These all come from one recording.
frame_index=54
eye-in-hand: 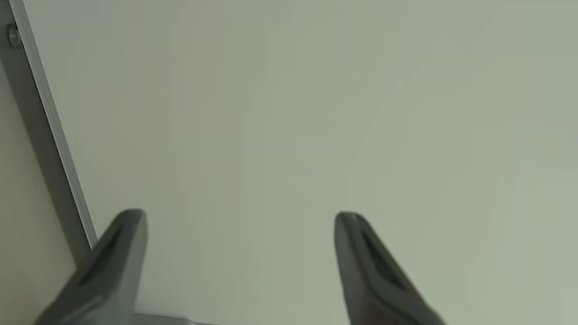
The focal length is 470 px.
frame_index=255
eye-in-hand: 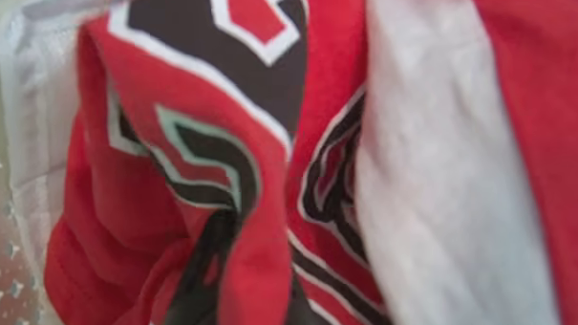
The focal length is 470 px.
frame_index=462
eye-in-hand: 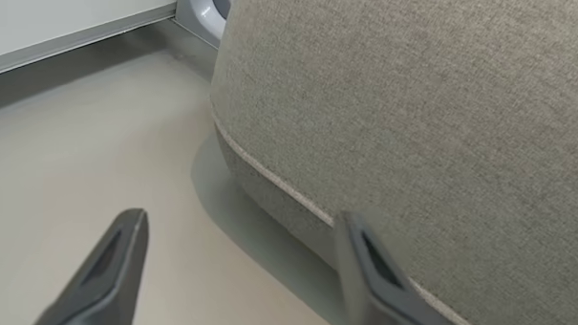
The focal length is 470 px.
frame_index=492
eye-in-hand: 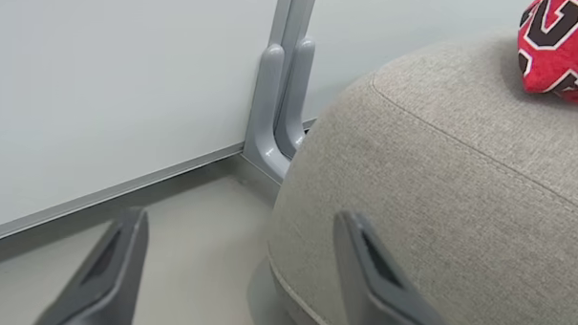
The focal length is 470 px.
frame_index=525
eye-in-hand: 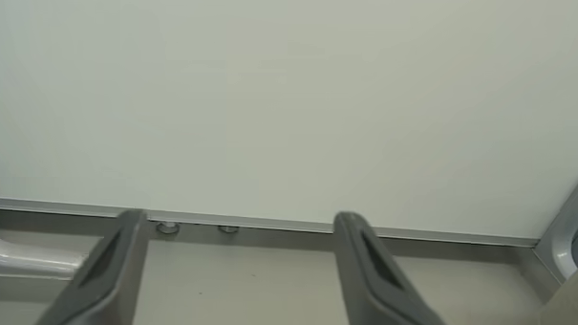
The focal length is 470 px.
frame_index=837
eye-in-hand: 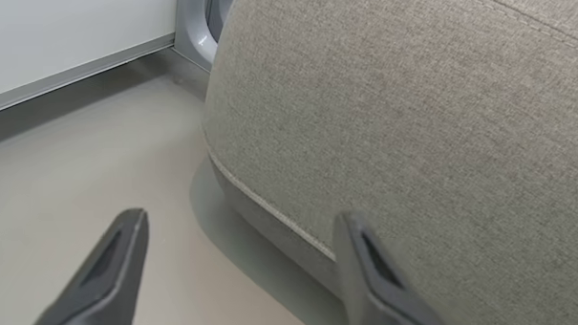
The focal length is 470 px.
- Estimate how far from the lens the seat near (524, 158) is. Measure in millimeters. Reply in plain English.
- I'd estimate 273 mm.
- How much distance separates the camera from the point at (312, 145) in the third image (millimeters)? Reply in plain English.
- 345 mm or so.
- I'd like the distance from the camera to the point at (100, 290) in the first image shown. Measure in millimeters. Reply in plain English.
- I'd estimate 76 mm.
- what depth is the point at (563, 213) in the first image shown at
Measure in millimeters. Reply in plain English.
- The depth is 676 mm.
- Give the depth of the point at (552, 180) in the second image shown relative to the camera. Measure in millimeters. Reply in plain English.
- 86 mm, roughly.
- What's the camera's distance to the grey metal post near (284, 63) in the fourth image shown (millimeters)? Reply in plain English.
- I'd say 718 mm.
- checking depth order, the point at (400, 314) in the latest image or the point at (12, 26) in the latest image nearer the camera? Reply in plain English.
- The point at (400, 314) in the latest image is closer.
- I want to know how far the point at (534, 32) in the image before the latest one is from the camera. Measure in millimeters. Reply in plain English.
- 653 mm, roughly.
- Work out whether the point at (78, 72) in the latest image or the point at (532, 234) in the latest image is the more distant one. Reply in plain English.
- I'd go with the point at (78, 72) in the latest image.
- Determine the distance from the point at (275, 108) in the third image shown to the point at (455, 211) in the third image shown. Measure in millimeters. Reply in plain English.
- Around 142 mm, point to point.
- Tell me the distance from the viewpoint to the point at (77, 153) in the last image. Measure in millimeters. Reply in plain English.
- Close to 548 mm.
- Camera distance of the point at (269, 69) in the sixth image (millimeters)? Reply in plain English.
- Roughly 352 mm from the viewpoint.
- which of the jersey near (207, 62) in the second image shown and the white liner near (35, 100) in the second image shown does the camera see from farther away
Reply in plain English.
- It's the white liner.
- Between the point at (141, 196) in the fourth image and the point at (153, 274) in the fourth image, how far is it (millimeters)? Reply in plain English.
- About 154 mm apart.
